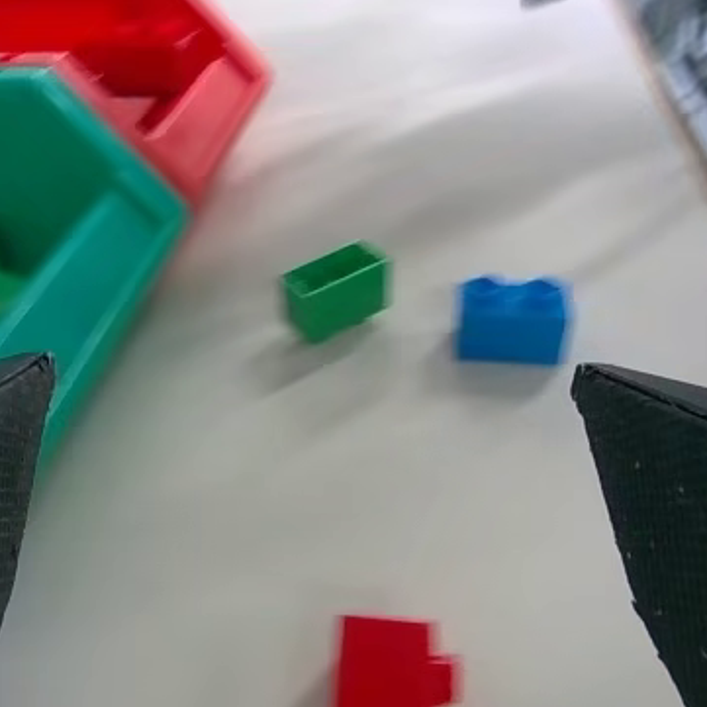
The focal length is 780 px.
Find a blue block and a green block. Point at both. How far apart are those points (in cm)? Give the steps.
Blue block: at (510, 322), depth ~ 23.3 cm
Green block: at (331, 292), depth ~ 24.8 cm
Offset in the image plane ~ 5.3 cm
Depth offset = 24.8 - 23.3 = 1.5 cm
Distance = sqrt(offset in the image plane**2 + depth offset**2) = sqrt(5.3**2 + 1.5**2) = 5.5 cm
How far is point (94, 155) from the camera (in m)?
0.26
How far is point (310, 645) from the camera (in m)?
0.18
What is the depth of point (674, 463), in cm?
8.0
